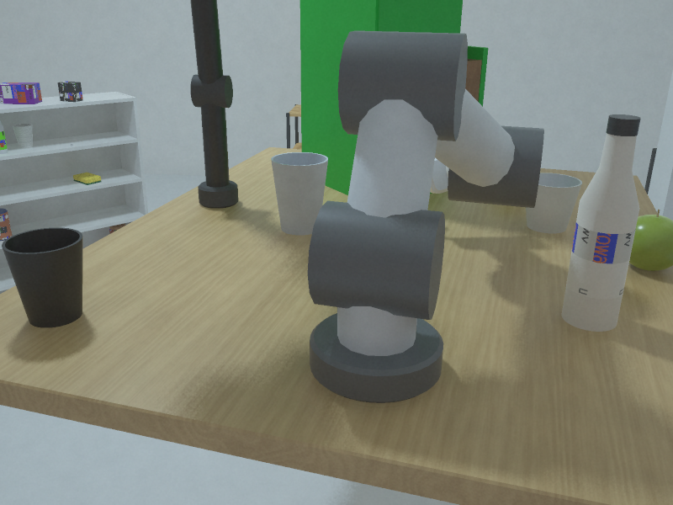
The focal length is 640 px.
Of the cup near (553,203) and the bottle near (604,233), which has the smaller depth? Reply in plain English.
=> The bottle is closer to the camera.
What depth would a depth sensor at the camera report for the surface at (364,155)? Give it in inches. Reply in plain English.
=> Around 22.9 inches.
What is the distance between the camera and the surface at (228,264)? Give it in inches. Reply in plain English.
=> Its depth is about 34.3 inches.
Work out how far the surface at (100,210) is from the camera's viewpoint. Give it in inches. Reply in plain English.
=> Estimated at 109.6 inches.
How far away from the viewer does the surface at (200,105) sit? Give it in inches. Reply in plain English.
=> Estimated at 41.5 inches.
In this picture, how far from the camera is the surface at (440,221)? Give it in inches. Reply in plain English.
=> It's roughly 22.1 inches from the lens.
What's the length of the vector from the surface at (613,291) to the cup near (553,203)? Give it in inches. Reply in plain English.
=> It comes to 12.2 inches.
